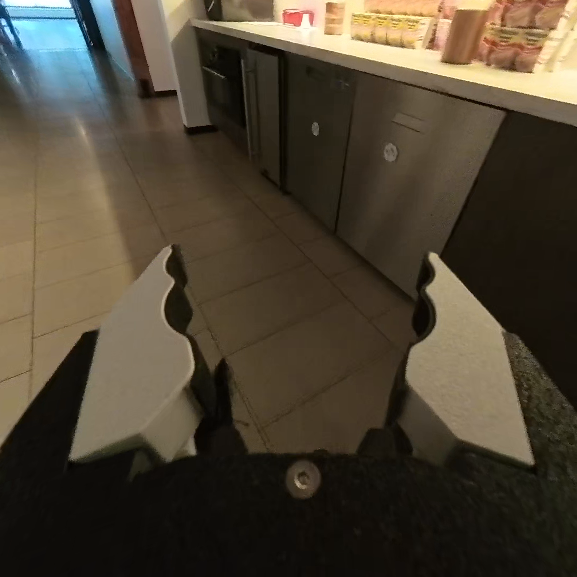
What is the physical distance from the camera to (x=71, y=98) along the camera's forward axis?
364.3 centimetres

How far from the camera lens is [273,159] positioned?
1.915 meters

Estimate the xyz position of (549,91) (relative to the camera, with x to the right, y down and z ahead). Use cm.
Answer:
(66.6, -50.5, 69.8)

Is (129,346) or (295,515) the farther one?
(129,346)

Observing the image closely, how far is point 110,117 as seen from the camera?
10.404 ft

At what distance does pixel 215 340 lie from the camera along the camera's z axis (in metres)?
1.212

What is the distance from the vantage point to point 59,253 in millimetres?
1582

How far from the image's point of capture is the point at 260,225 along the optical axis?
5.849ft

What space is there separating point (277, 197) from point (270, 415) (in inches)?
57.99

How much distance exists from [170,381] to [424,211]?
46.56 inches

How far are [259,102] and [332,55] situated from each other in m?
0.770

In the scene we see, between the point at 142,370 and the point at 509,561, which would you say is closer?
the point at 509,561

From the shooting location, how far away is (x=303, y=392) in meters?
1.061

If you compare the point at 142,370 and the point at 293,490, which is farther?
the point at 142,370

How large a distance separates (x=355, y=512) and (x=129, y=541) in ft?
0.111

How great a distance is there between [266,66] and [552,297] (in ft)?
5.679

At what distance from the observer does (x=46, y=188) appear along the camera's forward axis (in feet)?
6.768

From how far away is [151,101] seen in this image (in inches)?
143.46

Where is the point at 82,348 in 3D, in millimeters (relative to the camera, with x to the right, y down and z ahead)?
(-55, 16, 82)

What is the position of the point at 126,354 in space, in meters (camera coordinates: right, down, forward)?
(-0.042, 0.017, 0.079)

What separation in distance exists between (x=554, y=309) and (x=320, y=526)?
1.079 meters
